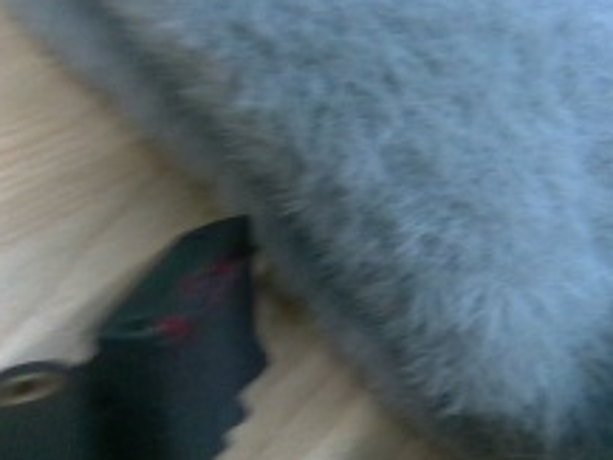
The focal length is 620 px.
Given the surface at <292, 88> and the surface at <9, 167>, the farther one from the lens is the surface at <9, 167>.
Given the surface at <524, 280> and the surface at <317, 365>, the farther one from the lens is the surface at <317, 365>.
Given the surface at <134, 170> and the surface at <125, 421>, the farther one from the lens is the surface at <134, 170>.
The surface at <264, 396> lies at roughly 10 cm from the camera.
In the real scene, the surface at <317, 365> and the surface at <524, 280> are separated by 4 cm, point to point.
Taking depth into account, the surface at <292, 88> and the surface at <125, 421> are 5 cm apart.
